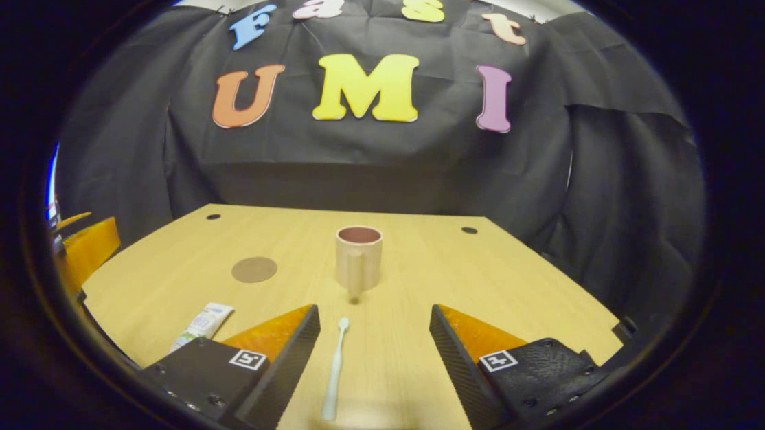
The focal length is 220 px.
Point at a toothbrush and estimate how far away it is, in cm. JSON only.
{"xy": [334, 369], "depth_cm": 18.3}
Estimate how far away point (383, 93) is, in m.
0.65
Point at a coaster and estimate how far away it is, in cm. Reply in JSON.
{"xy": [253, 269], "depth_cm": 36.3}
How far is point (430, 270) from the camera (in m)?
0.41
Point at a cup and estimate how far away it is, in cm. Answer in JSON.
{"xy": [359, 257], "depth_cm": 29.4}
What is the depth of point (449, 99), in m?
0.64
